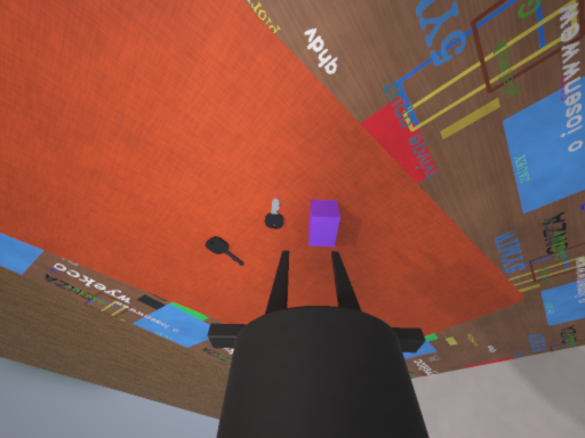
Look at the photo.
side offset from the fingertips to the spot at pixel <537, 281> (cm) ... right: 32.3
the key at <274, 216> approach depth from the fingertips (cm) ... 10.4
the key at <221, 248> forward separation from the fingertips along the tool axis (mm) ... 103
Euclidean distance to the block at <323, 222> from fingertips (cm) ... 9.1
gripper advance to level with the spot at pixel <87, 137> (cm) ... 11.0
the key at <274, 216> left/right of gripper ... left
